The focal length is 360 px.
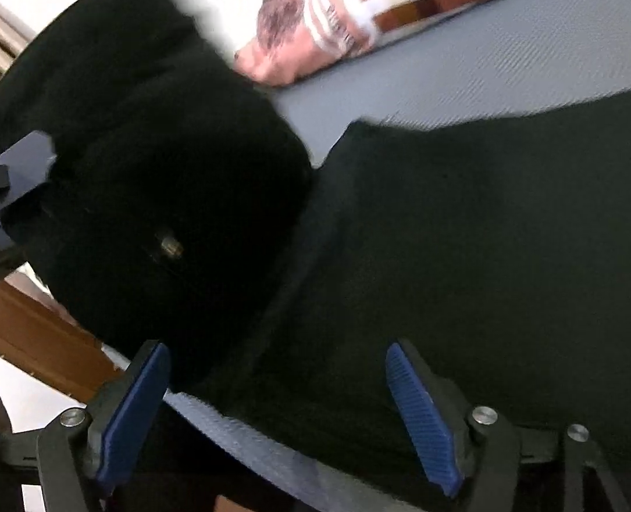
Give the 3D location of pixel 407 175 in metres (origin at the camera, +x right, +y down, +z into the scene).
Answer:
(0.052, -0.044, 0.189)

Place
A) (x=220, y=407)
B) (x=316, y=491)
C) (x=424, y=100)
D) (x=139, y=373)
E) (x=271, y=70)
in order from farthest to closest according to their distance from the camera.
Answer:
(x=271, y=70) > (x=424, y=100) > (x=220, y=407) > (x=316, y=491) > (x=139, y=373)

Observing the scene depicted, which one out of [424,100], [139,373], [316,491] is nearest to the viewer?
[139,373]

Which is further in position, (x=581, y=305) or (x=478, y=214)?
(x=478, y=214)

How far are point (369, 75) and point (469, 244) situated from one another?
11.84 inches

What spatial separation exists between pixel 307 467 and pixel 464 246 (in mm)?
120

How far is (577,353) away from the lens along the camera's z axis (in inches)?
3.89

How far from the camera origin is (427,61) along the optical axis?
0.312 m

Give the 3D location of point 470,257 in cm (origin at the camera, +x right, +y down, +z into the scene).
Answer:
(6.9, 0.1, 14.7)

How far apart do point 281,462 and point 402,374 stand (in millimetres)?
88

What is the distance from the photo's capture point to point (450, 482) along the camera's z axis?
0.058m

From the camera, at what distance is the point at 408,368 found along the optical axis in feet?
0.314

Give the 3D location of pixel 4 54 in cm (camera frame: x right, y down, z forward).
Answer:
(-94.9, -63.0, 64.4)

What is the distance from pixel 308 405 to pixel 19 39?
1.283 meters

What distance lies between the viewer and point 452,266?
0.151m

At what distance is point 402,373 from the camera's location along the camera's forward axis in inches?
3.88

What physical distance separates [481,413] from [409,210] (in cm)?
12.4

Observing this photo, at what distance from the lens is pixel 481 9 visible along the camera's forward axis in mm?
307

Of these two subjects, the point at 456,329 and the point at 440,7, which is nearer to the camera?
the point at 456,329

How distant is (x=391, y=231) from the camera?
0.182 m

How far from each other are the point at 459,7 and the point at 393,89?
161 mm

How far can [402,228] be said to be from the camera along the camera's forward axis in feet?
0.584

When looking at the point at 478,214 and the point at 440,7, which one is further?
the point at 440,7
